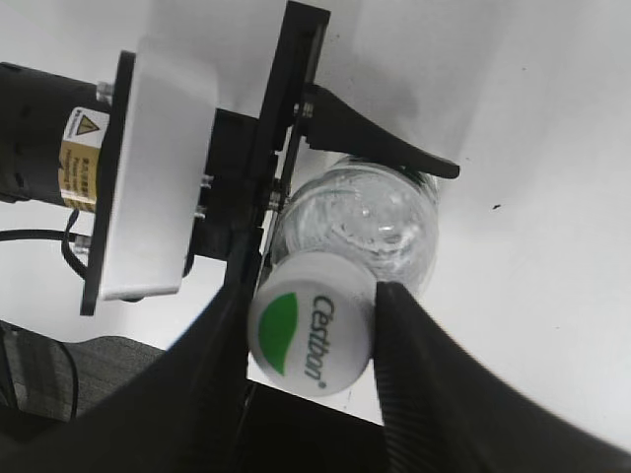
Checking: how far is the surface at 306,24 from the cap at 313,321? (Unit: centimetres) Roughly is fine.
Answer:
13 cm
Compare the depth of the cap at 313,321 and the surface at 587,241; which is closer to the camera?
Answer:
the cap at 313,321
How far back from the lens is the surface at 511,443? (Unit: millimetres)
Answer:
60 mm
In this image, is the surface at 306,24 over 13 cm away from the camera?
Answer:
yes
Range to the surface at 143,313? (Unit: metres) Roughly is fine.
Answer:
0.35 m
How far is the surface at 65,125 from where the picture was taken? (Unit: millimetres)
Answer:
184 mm
